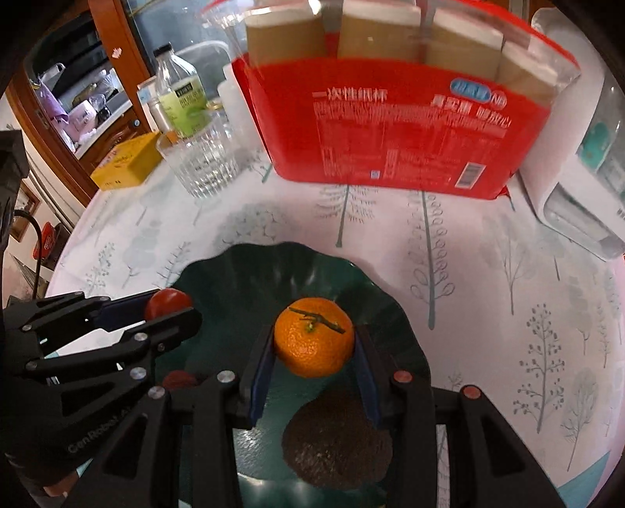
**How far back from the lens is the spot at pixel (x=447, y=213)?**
Along the camera's viewing axis, the spot at pixel (x=447, y=213) is 21.7 cm out.

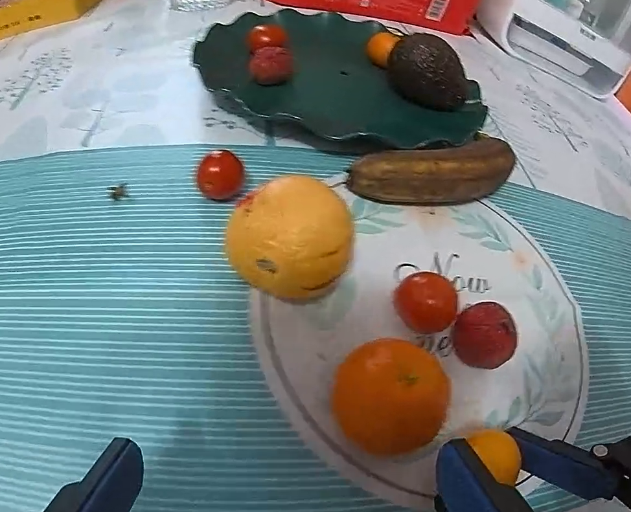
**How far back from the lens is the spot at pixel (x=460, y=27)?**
Along the camera's viewing axis, the spot at pixel (x=460, y=27) is 48.6 cm out.

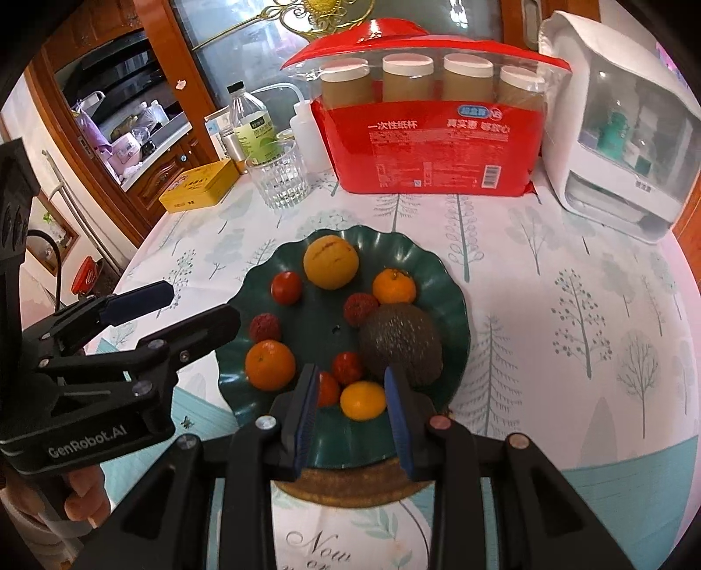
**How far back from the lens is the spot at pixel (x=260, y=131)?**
Along the camera's viewing axis, the spot at pixel (x=260, y=131) is 39.2 cm out.

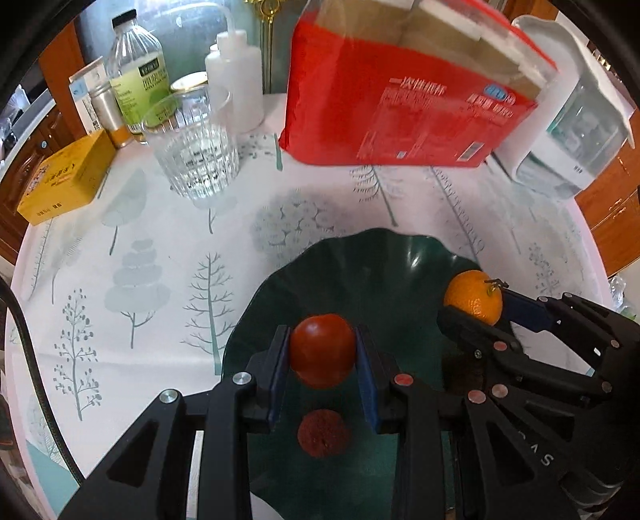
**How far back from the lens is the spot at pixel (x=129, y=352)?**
Along the camera's viewing axis, the spot at pixel (x=129, y=352) is 14.8 cm out.

